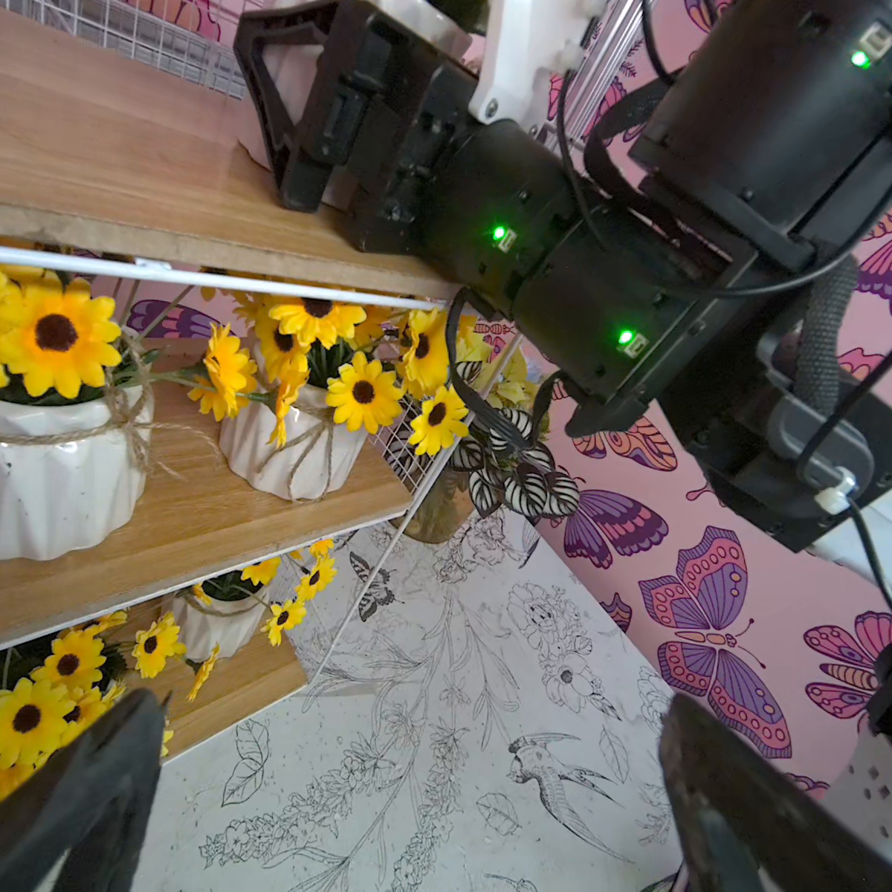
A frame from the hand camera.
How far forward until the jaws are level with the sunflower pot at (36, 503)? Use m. 0.106
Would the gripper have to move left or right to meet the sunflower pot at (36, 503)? left
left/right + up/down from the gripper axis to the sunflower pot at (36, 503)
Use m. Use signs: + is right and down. (-0.151, 0.025)
